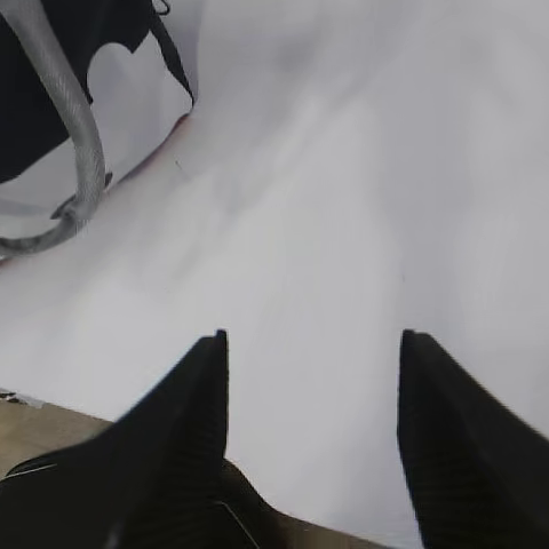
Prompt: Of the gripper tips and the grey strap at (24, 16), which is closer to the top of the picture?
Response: the grey strap at (24, 16)

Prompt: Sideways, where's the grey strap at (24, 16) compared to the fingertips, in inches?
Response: left by 4.9

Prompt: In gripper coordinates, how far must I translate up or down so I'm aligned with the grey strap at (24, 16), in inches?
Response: up by 2.6

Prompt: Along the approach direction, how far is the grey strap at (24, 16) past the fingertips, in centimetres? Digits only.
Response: 17.8

